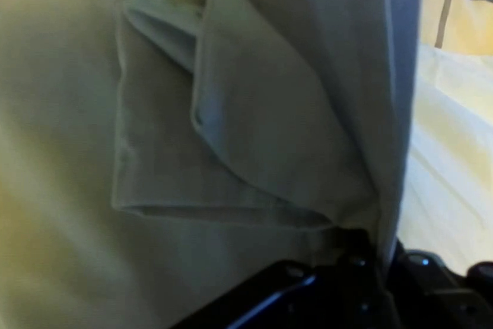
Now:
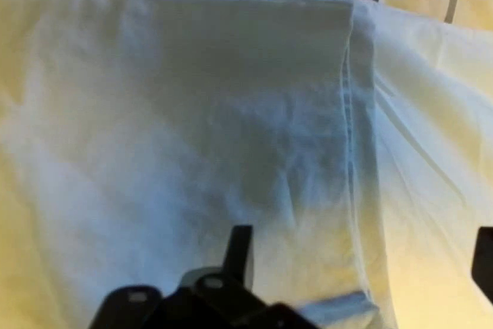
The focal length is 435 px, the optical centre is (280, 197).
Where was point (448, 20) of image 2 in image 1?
[438, 46]
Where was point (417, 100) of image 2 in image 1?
[425, 122]
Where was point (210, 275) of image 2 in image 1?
on the gripper
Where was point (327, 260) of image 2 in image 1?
hidden
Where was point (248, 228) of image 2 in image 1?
moved
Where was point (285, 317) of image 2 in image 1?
on the gripper
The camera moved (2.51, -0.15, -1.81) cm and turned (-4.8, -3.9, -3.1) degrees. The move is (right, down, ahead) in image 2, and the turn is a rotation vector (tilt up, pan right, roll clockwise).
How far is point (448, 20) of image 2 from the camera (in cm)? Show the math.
Same point in image 1: (438, 46)
Lens distortion: small
Without the rotation = (438, 46) rotated by (4.8, 3.9, 3.1) degrees = (488, 9)
Parallax in x = 488 - 448 = 40 px
Pixels from centre = 488 - 280 = 208 px
Depth = (focal length · move right - pixels from centre · move ahead) / parallax = (435 · 2.51 - 208 · (-1.81)) / 40 = (1091.85 - (-376.48)) / 40 = 1468.33 / 40 = 36.7 cm
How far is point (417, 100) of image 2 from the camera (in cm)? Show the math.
Same point in image 1: (425, 122)
Lens distortion: small
Without the rotation = (425, 122) rotated by (4.8, 3.9, 3.1) degrees = (467, 91)
Parallax in x = 467 - 417 = 50 px
Pixels from centre = 467 - 280 = 187 px
Depth = (focal length · move right - pixels from centre · move ahead) / parallax = (435 · 2.51 - 187 · (-1.81)) / 50 = (1091.85 - (-338.47)) / 50 = 1430.32 / 50 = 28.6 cm
